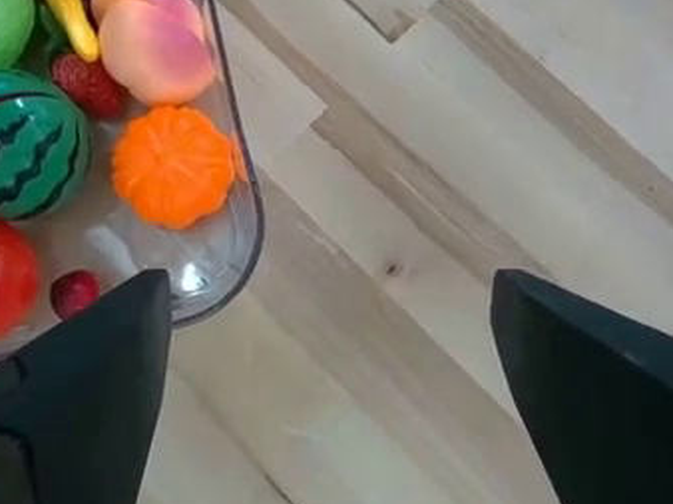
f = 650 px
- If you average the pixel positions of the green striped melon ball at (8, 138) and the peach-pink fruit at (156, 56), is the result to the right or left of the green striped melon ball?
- right
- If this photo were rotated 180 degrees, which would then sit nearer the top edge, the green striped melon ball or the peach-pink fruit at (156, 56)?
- the green striped melon ball
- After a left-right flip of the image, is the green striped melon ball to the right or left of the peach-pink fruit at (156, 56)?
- right
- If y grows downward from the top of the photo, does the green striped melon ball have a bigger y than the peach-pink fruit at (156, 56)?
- yes
